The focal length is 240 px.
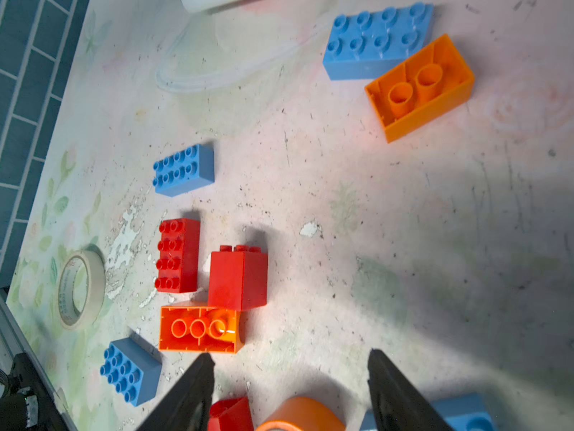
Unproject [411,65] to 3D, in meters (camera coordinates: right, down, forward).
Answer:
(0.075, -0.084, 0.149)

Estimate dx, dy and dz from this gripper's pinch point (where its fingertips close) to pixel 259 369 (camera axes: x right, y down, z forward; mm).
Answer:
(-21, 58, 91)

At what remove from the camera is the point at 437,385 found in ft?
0.436

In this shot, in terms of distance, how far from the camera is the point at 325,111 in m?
0.194

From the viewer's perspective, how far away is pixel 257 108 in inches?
9.01

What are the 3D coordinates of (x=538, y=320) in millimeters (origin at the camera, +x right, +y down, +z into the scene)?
(124, 49, 119)

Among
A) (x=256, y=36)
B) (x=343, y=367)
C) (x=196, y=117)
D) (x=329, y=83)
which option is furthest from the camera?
(x=196, y=117)

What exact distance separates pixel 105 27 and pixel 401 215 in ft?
1.819

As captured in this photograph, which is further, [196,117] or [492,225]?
[196,117]

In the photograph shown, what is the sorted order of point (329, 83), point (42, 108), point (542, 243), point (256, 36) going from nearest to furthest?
point (542, 243) < point (329, 83) < point (256, 36) < point (42, 108)

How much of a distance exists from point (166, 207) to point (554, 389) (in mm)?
314

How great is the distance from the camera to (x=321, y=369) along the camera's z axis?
0.536 ft

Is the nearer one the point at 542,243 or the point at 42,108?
the point at 542,243

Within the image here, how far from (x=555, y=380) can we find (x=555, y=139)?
111mm

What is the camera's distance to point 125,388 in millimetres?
225

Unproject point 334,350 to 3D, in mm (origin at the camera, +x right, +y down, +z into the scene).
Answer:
(32, 85, 161)

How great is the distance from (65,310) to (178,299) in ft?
0.700

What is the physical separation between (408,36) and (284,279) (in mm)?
171

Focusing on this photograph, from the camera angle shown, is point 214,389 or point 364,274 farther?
point 214,389

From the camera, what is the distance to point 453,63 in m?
0.138

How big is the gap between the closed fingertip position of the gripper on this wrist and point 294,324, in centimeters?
8.7

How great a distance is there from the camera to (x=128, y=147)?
1.065 feet

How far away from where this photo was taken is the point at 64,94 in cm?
46.2

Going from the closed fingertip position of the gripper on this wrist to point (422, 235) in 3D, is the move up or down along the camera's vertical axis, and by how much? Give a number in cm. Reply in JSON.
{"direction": "up", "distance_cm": 4.2}

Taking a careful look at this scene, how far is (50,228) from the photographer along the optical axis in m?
0.402

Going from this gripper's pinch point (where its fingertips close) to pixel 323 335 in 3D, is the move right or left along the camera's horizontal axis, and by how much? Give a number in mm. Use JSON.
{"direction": "right", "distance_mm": 26}

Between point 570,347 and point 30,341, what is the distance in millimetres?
619
